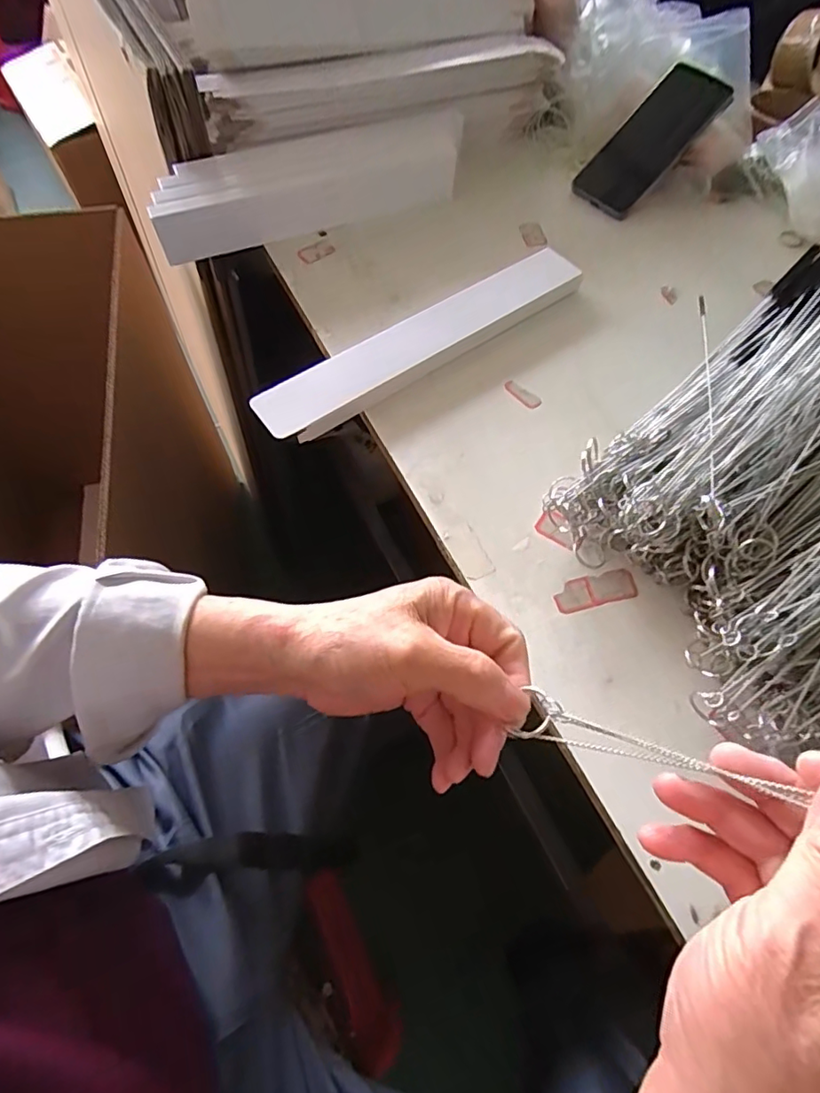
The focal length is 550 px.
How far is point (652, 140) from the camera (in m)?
0.579
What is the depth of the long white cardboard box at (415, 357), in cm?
49.1
